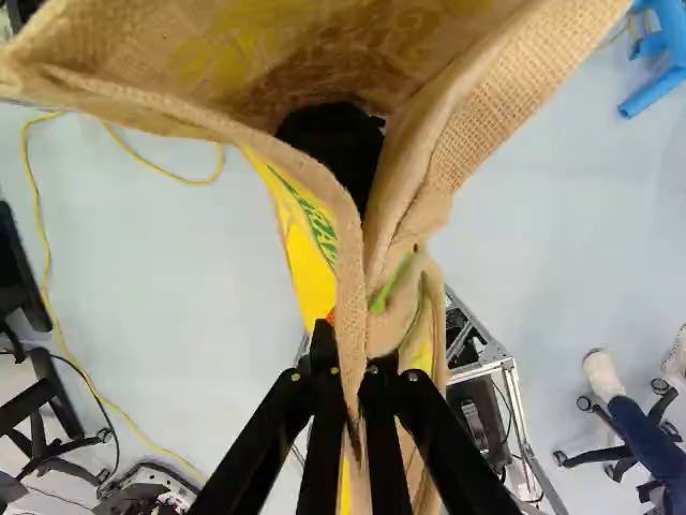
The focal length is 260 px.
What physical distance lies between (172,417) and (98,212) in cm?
102.7

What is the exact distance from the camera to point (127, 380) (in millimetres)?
1221

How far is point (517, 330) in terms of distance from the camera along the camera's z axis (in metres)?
1.089

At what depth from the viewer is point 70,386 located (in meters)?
1.242

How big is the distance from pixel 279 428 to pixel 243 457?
1.7 cm

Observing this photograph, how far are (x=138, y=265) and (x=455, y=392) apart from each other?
122.6 cm

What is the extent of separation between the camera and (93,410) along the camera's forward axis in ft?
4.213

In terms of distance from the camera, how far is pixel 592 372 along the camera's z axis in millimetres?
1080

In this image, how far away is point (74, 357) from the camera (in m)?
1.190

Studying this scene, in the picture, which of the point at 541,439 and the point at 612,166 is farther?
the point at 541,439

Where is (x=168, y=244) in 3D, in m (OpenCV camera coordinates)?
(-0.720, -0.094, 1.005)

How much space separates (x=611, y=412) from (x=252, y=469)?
149.8cm

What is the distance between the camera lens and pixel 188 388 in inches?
48.24

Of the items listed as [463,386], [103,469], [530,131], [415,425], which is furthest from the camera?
[103,469]

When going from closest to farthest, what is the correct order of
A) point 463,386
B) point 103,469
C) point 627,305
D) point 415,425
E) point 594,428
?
point 415,425, point 463,386, point 627,305, point 594,428, point 103,469

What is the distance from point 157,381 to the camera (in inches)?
47.93

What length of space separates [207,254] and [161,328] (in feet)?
1.429

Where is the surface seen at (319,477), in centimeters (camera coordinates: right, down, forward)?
(-1.0, 7.0, 8.4)

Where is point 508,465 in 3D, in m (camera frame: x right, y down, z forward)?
(0.404, 0.508, 0.644)

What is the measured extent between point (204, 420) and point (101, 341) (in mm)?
606

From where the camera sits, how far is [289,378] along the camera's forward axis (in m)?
0.122

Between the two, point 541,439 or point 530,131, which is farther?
point 541,439

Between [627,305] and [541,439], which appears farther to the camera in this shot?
[541,439]
